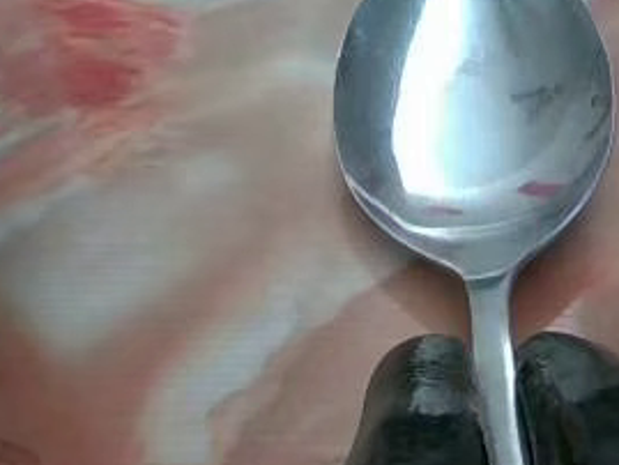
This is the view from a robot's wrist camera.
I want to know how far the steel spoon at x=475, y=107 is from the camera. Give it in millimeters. approx. 129 millimetres
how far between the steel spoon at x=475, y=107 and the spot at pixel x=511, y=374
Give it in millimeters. approx. 41 millimetres
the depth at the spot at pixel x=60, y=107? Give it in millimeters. approx. 164 millimetres
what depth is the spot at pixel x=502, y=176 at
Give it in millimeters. approx. 126 millimetres
